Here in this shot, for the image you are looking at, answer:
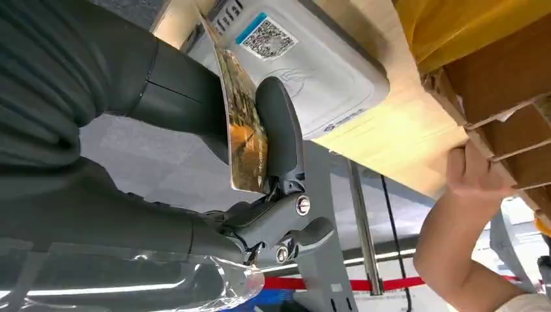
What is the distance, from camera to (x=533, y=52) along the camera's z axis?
0.413 feet

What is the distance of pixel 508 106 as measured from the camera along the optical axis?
0.410 feet

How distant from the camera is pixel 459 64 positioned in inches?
5.93

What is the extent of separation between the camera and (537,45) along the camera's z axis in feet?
0.41

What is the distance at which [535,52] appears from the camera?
0.12 meters

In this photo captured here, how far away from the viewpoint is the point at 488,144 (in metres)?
0.15

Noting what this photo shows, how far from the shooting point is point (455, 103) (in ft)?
0.44

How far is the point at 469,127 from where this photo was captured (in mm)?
137
